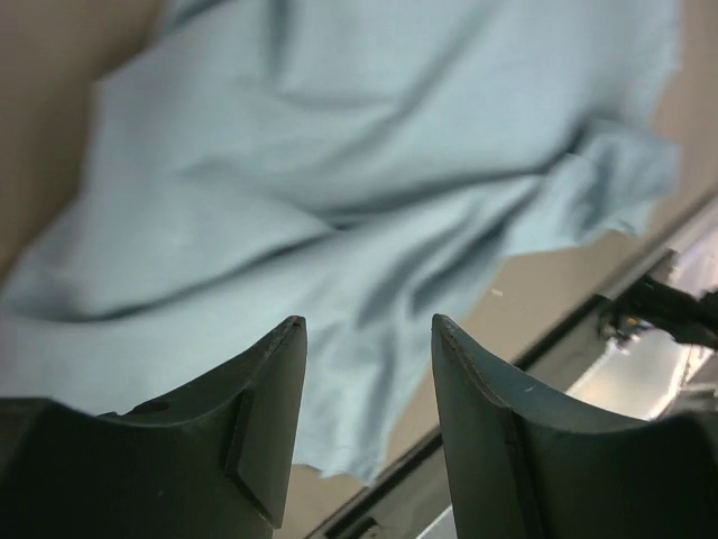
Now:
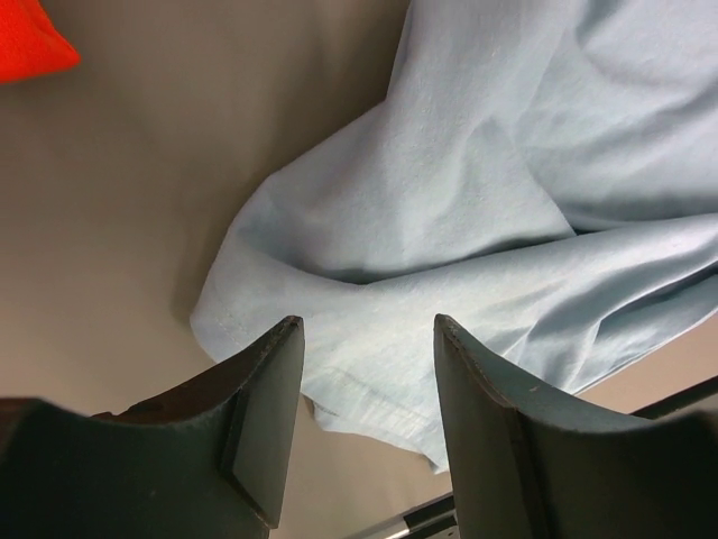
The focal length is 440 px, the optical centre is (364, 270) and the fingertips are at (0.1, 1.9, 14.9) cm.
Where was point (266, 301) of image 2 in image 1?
[46, 357]
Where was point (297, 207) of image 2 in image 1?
[50, 269]
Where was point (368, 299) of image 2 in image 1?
[138, 328]
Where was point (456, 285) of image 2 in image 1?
[226, 299]
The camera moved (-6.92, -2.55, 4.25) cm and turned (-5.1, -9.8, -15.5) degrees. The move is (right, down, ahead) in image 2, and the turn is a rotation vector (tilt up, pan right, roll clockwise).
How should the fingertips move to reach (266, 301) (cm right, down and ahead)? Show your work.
Same point in image 1: (46, 357)
Lens distortion: small
With the camera's turn undone = (46, 357) rotated by (5.1, 9.8, 15.5) degrees = (144, 242)
Disparity in x = 144 - 266 = -122 px
Pixels from centre = 144 - 364 = -220 px
Depth = (focal length × move right - pixels from centre × move ahead) / disparity = (440 × (-6.92) - (-220) × 4.25) / (-122) = (-3044.8 - (-935)) / (-122) = -2109.8 / (-122) = 17.3 cm
Right of the camera = (x - centre x) × depth / focal length = (266 - 364) × 17.3 / 440 = -3.9 cm
Down from the camera = (y - centre y) × depth / focal length = (301 - 270) × 17.3 / 440 = 1.2 cm
Offset = (right, down, depth) - fingertips = (-3.9, 1.2, 17.3) - (0.1, 1.9, 14.9) = (-4.0, -0.7, 2.4) cm
Between the fingers? no
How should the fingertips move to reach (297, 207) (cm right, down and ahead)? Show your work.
Same point in image 1: (50, 269)
Lens distortion: small
With the camera's turn undone = (50, 269) rotated by (5.1, 9.8, 15.5) degrees = (164, 165)
Disparity in x = 164 - 297 = -133 px
Pixels from centre = 164 - 364 = -200 px
Depth = (focal length × move right - pixels from centre × move ahead) / disparity = (440 × (-6.92) - (-200) × 4.25) / (-133) = (-3044.8 - (-850)) / (-133) = -2194.8 / (-133) = 16.5 cm
Right of the camera = (x - centre x) × depth / focal length = (297 - 364) × 16.5 / 440 = -2.5 cm
Down from the camera = (y - centre y) × depth / focal length = (207 - 270) × 16.5 / 440 = -2.4 cm
Offset = (right, down, depth) - fingertips = (-2.5, -2.4, 16.5) - (0.1, 1.9, 14.9) = (-2.6, -4.3, 1.6) cm
Between the fingers? no
